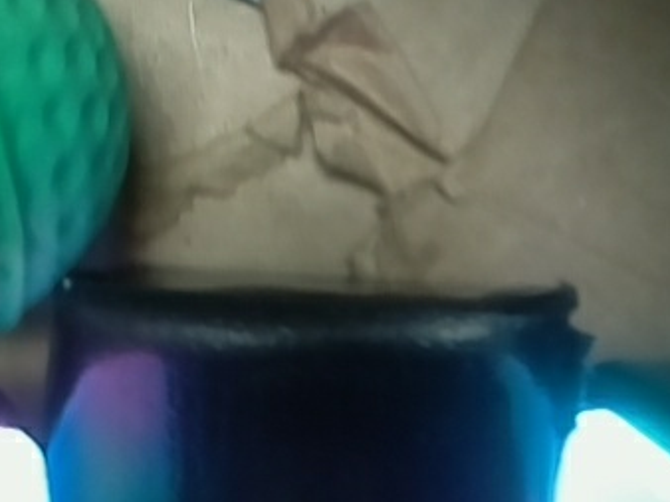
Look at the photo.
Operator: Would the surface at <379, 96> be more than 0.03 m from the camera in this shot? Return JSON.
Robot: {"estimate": true}
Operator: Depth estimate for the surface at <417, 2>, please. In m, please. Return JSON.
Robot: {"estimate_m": 0.078}
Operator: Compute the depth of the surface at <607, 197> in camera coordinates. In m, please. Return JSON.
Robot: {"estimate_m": 0.082}
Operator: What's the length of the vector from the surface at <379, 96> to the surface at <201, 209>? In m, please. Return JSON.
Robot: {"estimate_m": 0.025}
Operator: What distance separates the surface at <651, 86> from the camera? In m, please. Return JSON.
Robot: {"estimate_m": 0.082}
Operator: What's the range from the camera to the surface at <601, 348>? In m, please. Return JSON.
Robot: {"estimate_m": 0.083}
